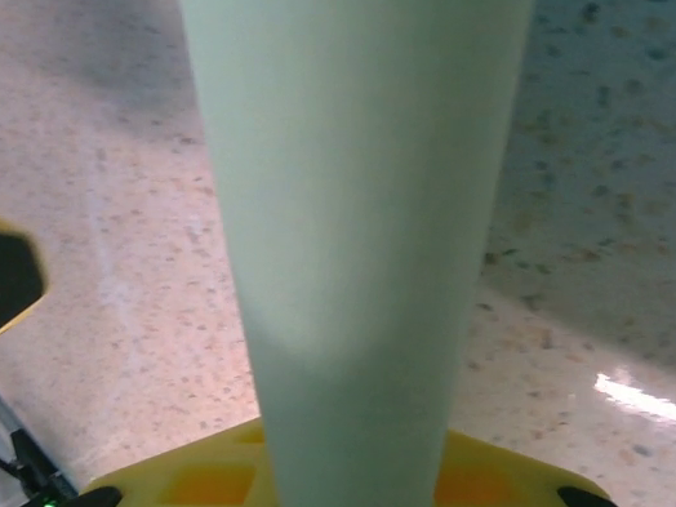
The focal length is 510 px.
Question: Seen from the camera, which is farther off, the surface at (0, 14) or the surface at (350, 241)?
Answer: The surface at (0, 14).

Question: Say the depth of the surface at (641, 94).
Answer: 8 centimeters.

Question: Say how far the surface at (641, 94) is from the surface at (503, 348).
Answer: 6 centimeters.

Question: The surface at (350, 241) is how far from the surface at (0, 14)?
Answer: 27 centimeters.

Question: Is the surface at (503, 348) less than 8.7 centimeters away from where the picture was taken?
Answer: No.

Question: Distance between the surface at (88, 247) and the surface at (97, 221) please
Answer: 2 centimeters.

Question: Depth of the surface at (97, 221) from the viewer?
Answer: 23 centimeters.

